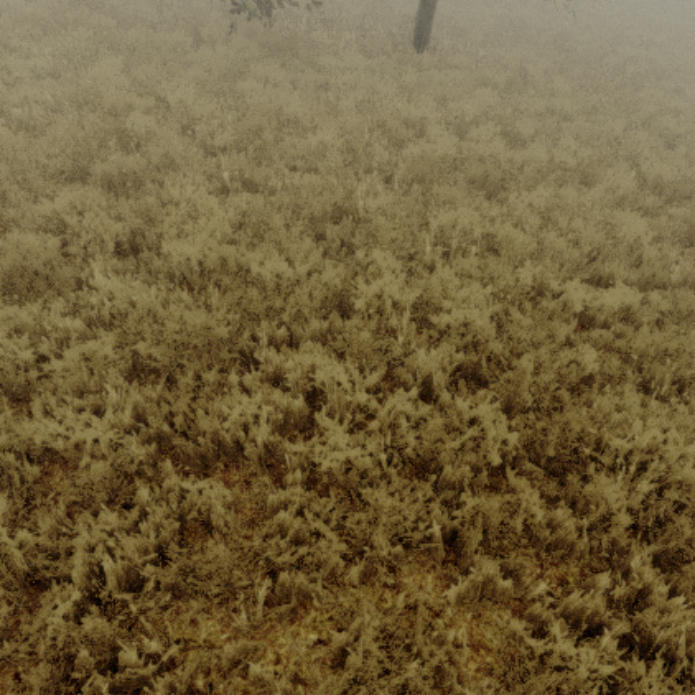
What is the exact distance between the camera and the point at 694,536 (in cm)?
344

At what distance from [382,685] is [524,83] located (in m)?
13.3

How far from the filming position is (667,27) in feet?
71.3

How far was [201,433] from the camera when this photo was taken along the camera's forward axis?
3981mm

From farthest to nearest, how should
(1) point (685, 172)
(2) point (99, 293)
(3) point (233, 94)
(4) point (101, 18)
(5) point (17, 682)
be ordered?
(4) point (101, 18)
(3) point (233, 94)
(1) point (685, 172)
(2) point (99, 293)
(5) point (17, 682)

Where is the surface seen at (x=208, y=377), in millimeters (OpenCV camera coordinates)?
(-1073, 259, 4351)

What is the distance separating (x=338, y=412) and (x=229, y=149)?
5.56 meters

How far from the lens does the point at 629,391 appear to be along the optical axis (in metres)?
4.66

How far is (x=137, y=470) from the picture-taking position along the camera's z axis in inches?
160

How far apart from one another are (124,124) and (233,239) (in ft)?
8.91

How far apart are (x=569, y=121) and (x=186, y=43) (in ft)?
26.2

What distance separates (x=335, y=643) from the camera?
2901mm

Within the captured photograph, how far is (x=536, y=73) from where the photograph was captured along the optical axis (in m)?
13.8

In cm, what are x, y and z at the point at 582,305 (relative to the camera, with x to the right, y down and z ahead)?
(272, -48, 581)

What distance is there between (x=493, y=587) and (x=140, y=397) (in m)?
2.88

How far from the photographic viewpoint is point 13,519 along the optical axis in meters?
3.78

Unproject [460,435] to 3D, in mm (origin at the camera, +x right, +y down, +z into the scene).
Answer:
(903, 702, 4038)

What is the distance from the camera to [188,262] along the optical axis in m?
5.60

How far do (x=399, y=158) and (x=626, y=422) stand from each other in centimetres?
591

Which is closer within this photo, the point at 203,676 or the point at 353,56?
the point at 203,676

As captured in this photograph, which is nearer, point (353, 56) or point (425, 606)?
point (425, 606)

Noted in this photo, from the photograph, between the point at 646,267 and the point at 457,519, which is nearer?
the point at 457,519

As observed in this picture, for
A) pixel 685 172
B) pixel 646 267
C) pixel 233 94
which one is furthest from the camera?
pixel 233 94
